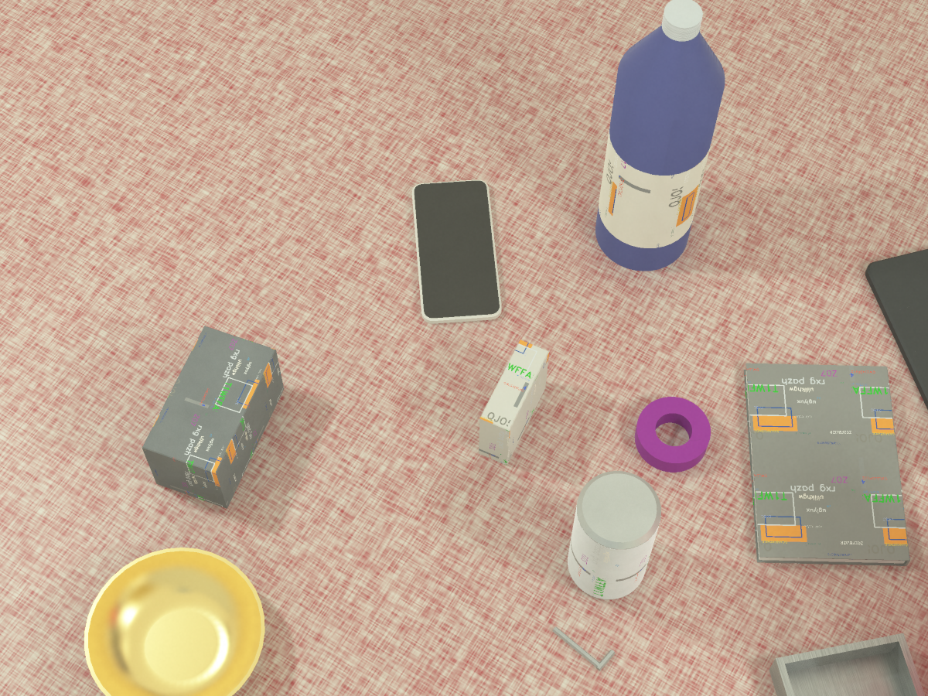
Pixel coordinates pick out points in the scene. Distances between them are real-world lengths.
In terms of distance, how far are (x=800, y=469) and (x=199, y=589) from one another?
52.1 cm

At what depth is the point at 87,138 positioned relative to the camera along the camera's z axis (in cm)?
155.7

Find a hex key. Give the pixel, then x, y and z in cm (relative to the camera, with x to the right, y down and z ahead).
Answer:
(583, 652), at (9.8, 24.9, 130.7)

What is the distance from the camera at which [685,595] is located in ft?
4.38

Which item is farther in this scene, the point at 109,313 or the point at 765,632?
the point at 109,313

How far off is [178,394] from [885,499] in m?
0.61

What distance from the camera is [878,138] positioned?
61.49 inches

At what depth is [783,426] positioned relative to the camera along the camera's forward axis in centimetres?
139.6

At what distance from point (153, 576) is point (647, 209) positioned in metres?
0.53

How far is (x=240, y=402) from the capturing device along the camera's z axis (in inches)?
52.58

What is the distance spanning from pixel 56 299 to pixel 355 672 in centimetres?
45.3

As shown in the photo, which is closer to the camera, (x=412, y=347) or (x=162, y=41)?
(x=412, y=347)

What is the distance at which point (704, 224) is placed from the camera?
1513mm

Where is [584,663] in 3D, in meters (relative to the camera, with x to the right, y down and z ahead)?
(0.098, 0.259, 1.306)

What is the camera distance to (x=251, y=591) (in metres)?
1.30

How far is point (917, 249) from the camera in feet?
4.92

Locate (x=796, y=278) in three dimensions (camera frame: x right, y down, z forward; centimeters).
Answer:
(31.0, -6.4, 148.4)

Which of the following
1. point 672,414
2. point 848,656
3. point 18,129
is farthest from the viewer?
point 18,129
